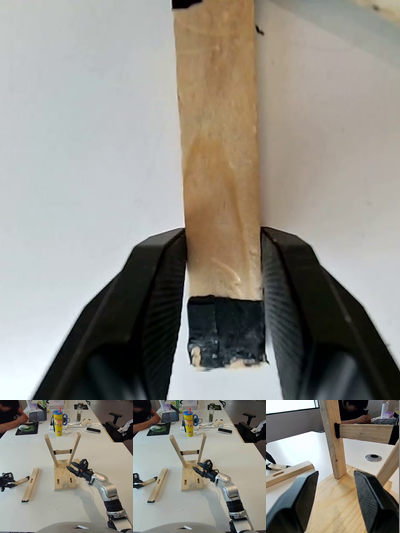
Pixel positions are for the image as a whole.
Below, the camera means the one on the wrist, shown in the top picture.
What's the range from the camera to the point at <124, 108>? Measure in m. roughly 0.112 m
From the camera, how far is the loose crossbar at <217, 167>? Measure in m. roughly 0.089 m
What's the distance to the point at <289, 53> from the camera position? Measure in m. roughly 0.099 m
If you measured straight from the point at <272, 79> to the loose crossbar at <217, 167> with a ruler, what would you get? Measure in m. roughly 0.044 m
So which is further, the point at <193, 171> or the point at <155, 199>? the point at <155, 199>
i need the depth for the point at <283, 14>
Measure in m. roughly 0.099 m
